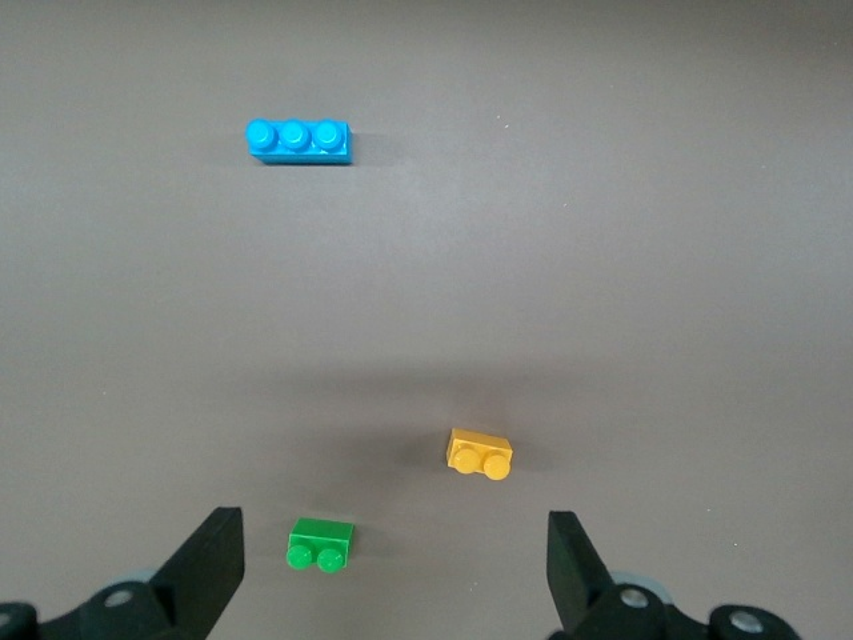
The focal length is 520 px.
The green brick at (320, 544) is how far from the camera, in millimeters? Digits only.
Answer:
533
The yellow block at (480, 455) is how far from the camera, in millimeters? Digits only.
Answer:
525
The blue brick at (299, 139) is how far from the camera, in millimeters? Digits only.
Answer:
478
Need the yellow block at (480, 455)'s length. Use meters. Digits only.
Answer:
0.066
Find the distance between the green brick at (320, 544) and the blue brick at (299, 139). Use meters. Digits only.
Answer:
0.403
